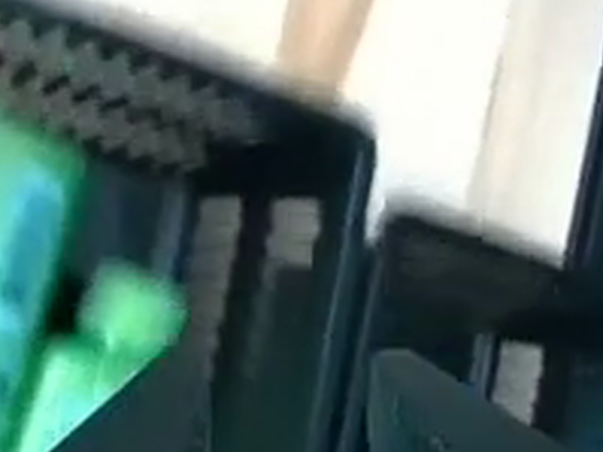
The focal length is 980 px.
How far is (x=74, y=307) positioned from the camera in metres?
0.214

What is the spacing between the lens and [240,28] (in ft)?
0.846

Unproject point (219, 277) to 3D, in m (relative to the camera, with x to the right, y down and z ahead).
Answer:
(-0.020, 0.012, 0.228)

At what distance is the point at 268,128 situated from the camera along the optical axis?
0.208 metres

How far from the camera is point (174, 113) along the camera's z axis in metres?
0.201

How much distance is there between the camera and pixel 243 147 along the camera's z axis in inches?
8.50

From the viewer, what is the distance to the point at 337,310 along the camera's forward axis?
0.679 ft

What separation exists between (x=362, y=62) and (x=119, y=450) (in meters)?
0.221

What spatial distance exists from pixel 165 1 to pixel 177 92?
0.059 metres

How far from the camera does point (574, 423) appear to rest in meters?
0.294

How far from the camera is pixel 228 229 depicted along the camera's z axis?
0.229 m

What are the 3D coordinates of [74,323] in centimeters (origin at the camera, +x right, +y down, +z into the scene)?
(-5.0, 2.1, 21.2)

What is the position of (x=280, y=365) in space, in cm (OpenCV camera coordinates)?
(-0.5, 3.0, 21.2)

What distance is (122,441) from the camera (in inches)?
3.06
